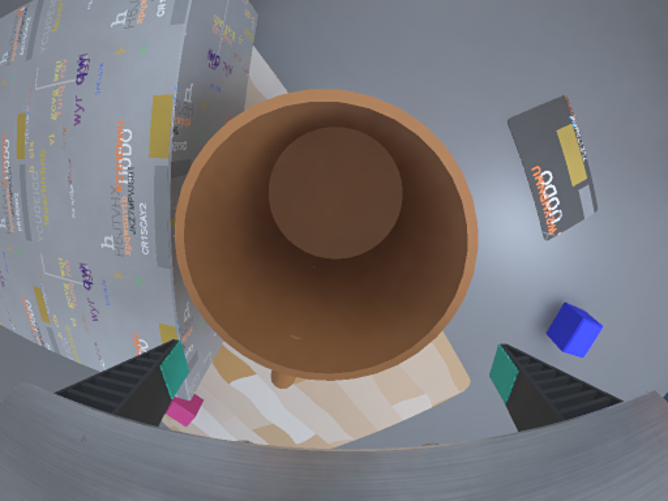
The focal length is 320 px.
the box at (110, 168) depth (from camera) ... 10 centimetres
camera range to the mug at (325, 235) ... 19 centimetres
point-to-point distance the card at (555, 165)–the cube at (184, 409) ... 32 centimetres
the cube at (184, 409) depth (from camera) ... 22 centimetres
